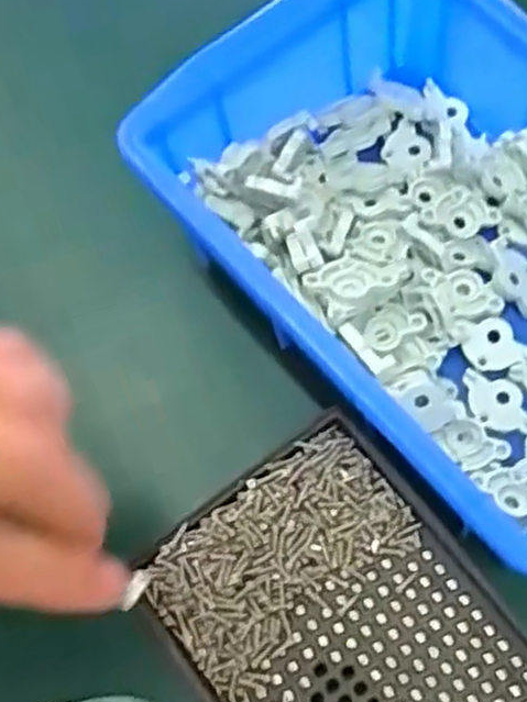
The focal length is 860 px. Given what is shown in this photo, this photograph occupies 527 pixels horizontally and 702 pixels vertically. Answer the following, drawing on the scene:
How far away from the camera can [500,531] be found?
9.02 inches

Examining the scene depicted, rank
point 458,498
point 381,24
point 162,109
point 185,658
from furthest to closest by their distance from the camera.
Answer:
point 381,24 > point 162,109 > point 185,658 > point 458,498

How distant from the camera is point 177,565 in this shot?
0.27m

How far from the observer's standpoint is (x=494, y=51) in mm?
311

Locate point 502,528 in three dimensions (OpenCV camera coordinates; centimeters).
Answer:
(6.6, 5.0, 22.9)

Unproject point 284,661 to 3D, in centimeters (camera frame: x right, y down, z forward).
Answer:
(0.7, 9.7, 26.3)

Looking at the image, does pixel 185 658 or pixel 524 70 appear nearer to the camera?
pixel 185 658

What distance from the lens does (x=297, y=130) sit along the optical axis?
0.33m

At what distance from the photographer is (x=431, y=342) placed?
0.989ft

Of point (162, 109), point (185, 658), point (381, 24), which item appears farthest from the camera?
point (381, 24)

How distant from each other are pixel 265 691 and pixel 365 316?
0.13m

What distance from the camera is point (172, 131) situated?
297 mm

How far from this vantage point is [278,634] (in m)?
0.27

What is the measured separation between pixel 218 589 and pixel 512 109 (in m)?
0.20

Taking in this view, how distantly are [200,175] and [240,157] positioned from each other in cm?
1.5

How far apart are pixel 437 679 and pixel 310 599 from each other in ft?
0.15

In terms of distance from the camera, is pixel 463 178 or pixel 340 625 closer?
pixel 340 625

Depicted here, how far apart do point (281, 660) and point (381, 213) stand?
164 mm

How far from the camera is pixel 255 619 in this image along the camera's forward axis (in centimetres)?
26.6

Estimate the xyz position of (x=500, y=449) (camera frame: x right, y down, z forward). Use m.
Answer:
(0.080, 0.033, 0.280)

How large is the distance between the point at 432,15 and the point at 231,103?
0.286ft

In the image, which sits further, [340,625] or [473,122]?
[473,122]

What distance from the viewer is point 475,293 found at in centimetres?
30.2
